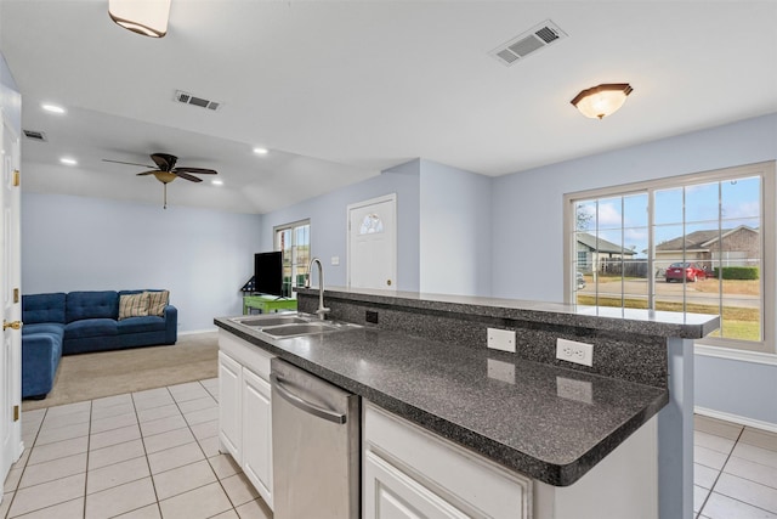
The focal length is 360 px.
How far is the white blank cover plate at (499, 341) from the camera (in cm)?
148.2
